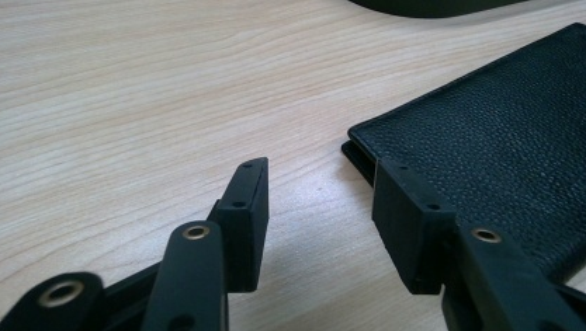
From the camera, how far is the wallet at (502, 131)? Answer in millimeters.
154 mm

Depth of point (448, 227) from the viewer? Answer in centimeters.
6.9 cm

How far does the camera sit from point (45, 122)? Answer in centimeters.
15.4 cm

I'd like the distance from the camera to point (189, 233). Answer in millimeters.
70 mm

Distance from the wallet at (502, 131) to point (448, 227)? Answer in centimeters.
11.4 cm

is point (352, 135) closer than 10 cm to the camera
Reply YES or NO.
NO

